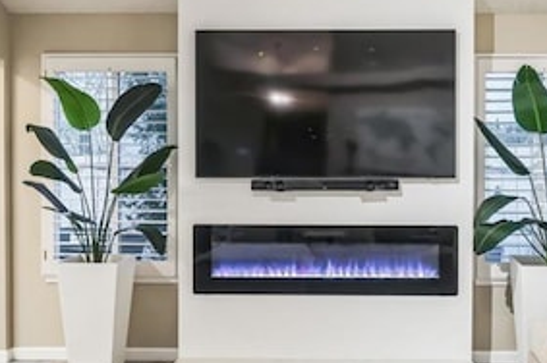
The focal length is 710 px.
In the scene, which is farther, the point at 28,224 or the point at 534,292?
the point at 28,224

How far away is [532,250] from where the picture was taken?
4.78m

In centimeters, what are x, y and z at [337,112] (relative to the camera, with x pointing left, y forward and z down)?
(-42, 458, -44)

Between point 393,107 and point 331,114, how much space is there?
0.40m

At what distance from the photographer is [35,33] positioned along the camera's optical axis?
520 centimetres

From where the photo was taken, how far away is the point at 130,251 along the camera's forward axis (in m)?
5.15

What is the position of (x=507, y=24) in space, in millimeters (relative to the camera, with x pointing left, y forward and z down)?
(-1619, 4772, -1091)

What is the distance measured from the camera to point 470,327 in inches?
180

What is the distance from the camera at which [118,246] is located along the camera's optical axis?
17.0 ft

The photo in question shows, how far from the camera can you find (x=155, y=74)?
5.10m

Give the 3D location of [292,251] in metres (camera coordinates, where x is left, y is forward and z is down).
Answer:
(-0.14, 4.70, 0.46)

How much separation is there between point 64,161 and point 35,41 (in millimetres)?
989

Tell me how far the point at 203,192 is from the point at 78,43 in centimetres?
144

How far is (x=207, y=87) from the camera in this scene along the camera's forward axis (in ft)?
15.2

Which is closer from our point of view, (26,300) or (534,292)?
(534,292)

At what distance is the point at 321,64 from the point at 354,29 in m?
0.31

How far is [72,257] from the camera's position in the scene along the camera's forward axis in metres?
5.04

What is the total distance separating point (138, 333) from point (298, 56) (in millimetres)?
2241

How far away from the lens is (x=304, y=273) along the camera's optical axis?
4.70m

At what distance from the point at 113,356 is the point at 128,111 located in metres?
1.57
